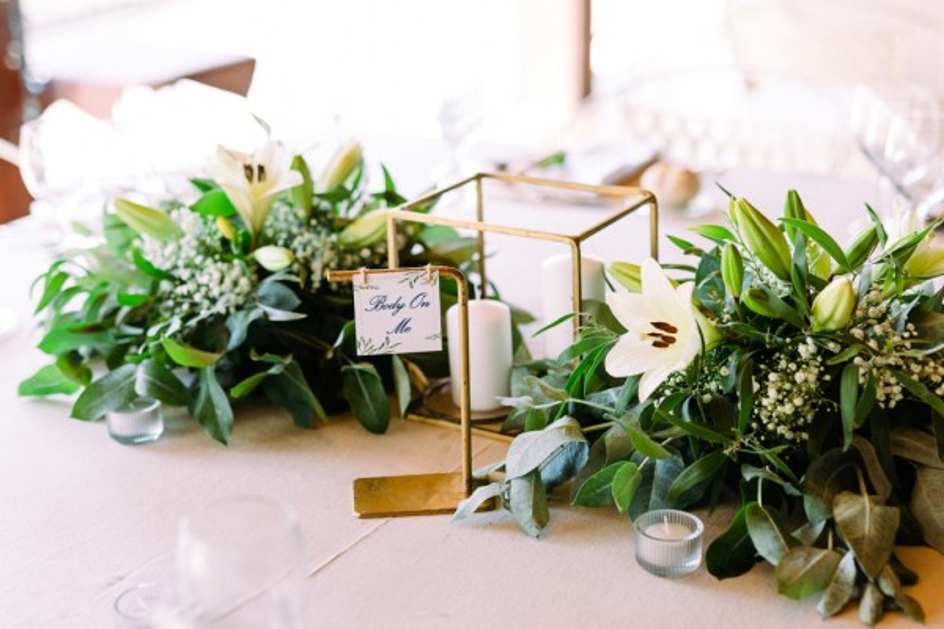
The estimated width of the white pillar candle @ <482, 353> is 0.06 metres.
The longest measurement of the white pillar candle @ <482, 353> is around 0.11 metres.
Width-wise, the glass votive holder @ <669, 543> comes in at 0.06 metres.
